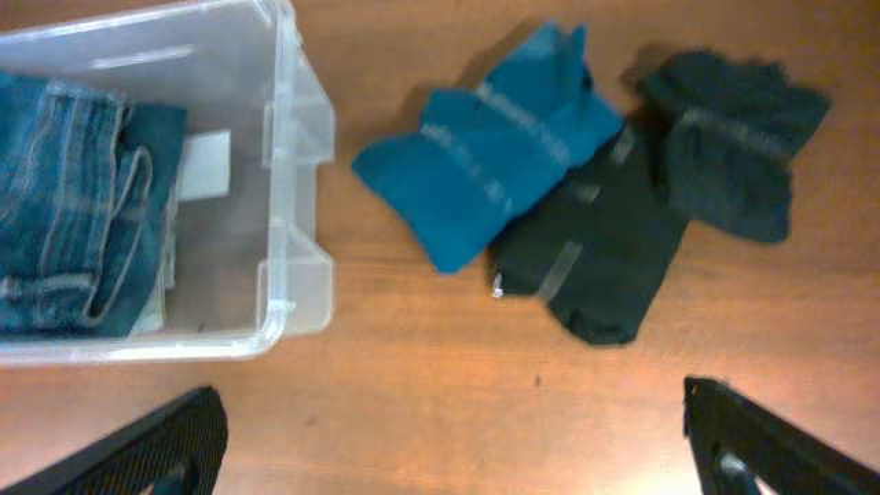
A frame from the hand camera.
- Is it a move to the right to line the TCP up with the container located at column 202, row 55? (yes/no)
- No
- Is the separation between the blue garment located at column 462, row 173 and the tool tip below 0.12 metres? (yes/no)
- No
